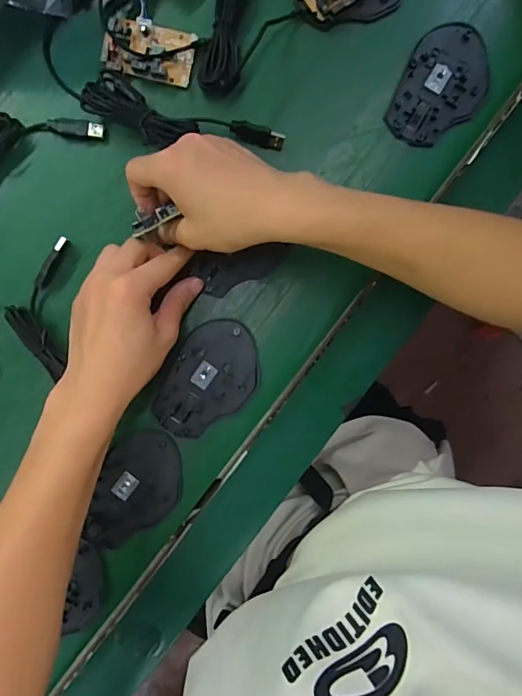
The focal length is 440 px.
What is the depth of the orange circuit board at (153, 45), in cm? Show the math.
Endpoints: (103, 40), (194, 61)
True span ~ 8.1 cm
Span in pixels = sqrt((194 - 103)**2 + (61 - 40)**2) = 93 px
Distance from the camera = focal length * true span / span in pixels = 440 * 8.1 / 93 = 38.3 cm
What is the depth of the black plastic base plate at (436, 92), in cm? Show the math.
Endpoints: (472, 26), (412, 146)
True span ~ 11.8 cm
Span in pixels = sqrt((472 - 412)**2 + (146 - 26)**2) = 134 px
Distance from the camera = focal length * true span / span in pixels = 440 * 11.8 / 134 = 38.7 cm
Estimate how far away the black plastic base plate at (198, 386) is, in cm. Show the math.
Endpoints: (241, 323), (178, 437)
True span ~ 11.5 cm
Span in pixels = sqrt((241 - 178)**2 + (437 - 323)**2) = 130 px
Distance from the camera = focal length * true span / span in pixels = 440 * 11.5 / 130 = 38.9 cm
